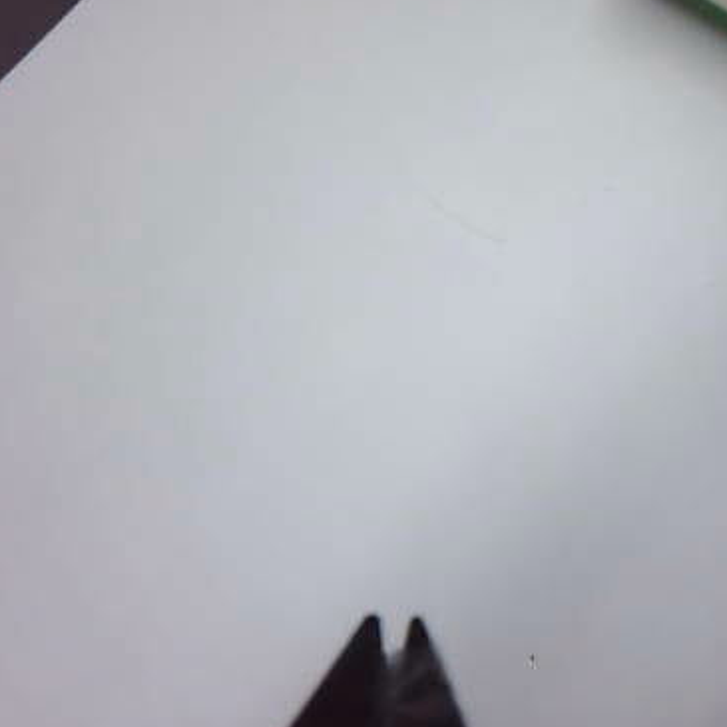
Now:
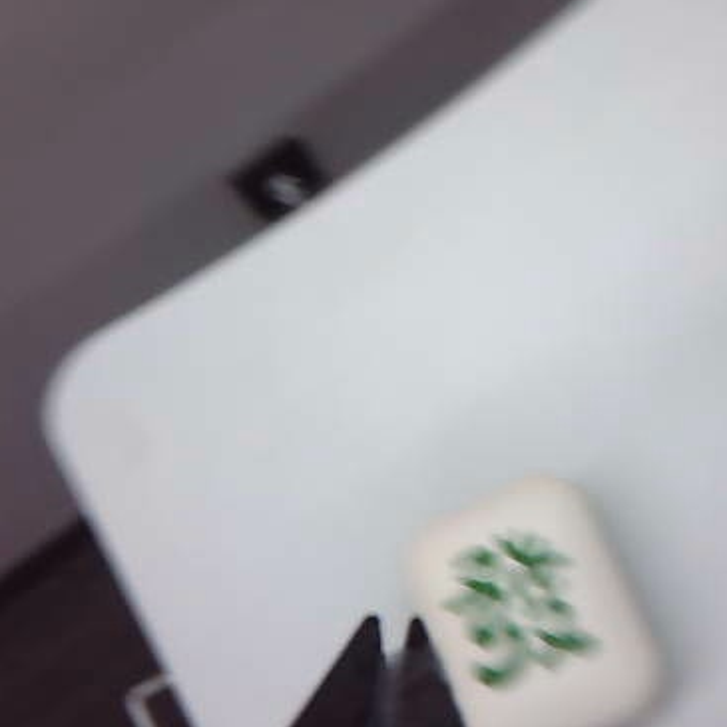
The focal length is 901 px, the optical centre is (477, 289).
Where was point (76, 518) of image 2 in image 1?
out of view
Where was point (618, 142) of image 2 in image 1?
[287, 44]
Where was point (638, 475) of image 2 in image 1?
[392, 460]
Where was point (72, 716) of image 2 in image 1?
out of view
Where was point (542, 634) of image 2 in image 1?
hidden
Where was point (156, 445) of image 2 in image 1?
out of view
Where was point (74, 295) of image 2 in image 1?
out of view
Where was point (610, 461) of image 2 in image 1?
[357, 451]
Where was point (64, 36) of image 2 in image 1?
out of view
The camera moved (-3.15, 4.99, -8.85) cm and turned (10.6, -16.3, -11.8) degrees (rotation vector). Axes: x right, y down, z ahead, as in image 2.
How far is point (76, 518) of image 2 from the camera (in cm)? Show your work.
Same point in image 1: out of view, so can't triangulate
Estimated depth ≈ 120.6 cm
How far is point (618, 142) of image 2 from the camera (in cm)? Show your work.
Same point in image 1: (287, 44)
Lens distortion: small
Without the rotation = (287, 44) rotated by (-10.6, 16.3, 11.8) degrees = (582, 212)
Shift in y = 212 - 142 = 70 px
Pixels from centre = 212 - 289 = -77 px
Depth = (focal length · move down - pixels from centre · move ahead) / shift = (901 · 4.99 - (-77) · (-8.85)) / 70 = (4495.99 - 681.45) / 70 = 3814.54 / 70 = 54.5 cm
